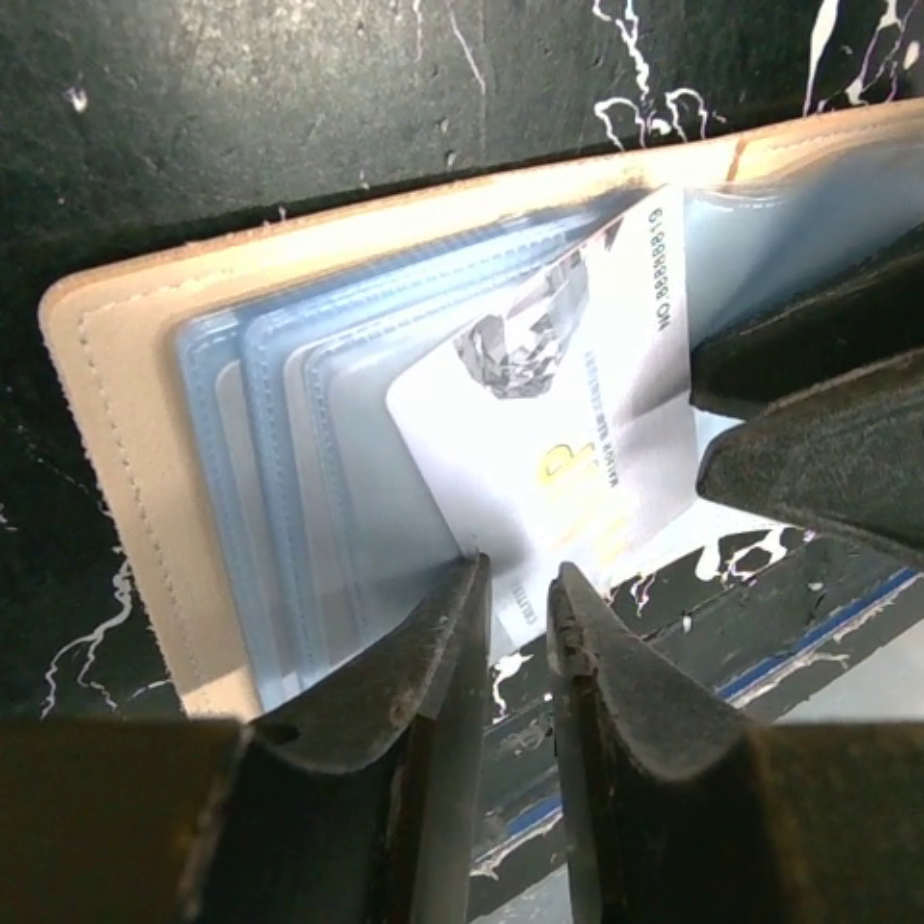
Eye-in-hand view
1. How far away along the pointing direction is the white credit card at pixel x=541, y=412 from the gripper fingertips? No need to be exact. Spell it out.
thirteen millimetres
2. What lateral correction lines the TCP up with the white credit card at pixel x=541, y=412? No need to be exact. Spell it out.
right five millimetres
